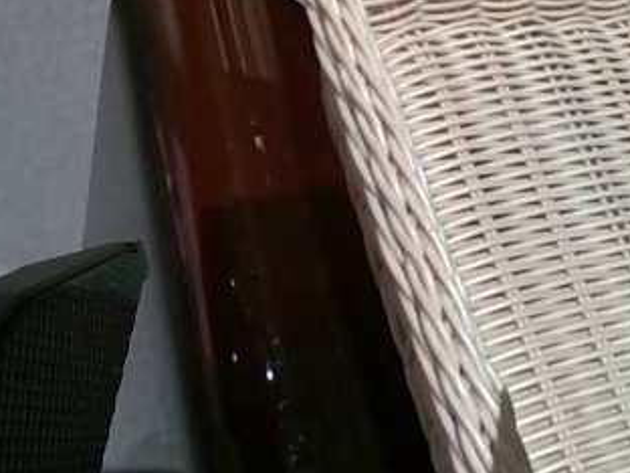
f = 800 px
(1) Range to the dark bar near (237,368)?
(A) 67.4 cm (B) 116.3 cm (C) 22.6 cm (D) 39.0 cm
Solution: (C)
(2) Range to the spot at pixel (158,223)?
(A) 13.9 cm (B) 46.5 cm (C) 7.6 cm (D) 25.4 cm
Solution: (D)
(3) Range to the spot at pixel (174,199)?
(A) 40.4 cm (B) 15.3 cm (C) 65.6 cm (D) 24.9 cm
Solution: (D)
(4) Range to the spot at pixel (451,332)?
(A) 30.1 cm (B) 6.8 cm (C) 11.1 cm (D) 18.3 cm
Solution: (D)
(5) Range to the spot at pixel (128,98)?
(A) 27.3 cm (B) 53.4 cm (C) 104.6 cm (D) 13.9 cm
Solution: (A)
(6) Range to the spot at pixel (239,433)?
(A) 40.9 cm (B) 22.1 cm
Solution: (B)
